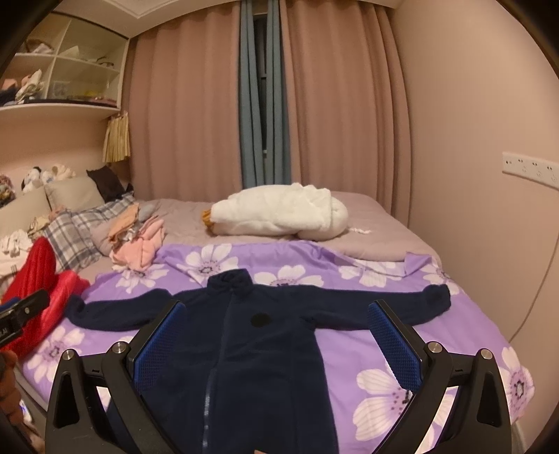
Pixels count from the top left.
(1) does the camera sit more than 1700 millimetres from the surface at (311, 232)
(Y/N)
Solution: N.
(2) Estimate, in the real 3D scene, the distance from the surface at (338, 189) to the surface at (150, 124). Roughly is fine. Write numbers in words.
Solution: One thousand five hundred sixty millimetres.
(3) What distance separates the surface at (241, 186) from the camera? Roughly is fine. Write numbers in words.
Solution: One thousand four hundred eighty-six millimetres.
(4) please estimate depth for the surface at (338, 189)
Roughly is fine. Write numbers in words.
Solution: One thousand four hundred forty-one millimetres.
(5) How far is the surface at (402, 110) away from the surface at (428, 188)? Roughly is fine. Write numbers in words.
Solution: Six hundred fourteen millimetres.
(6) the depth at the surface at (417, 102)? Roughly is fine. Write numbers in words.
Solution: One thousand seventy-seven millimetres.
(7) Let me know the depth of the surface at (402, 110). Roughly is fine. Write numbers in words.
Solution: One thousand one hundred eighty millimetres.
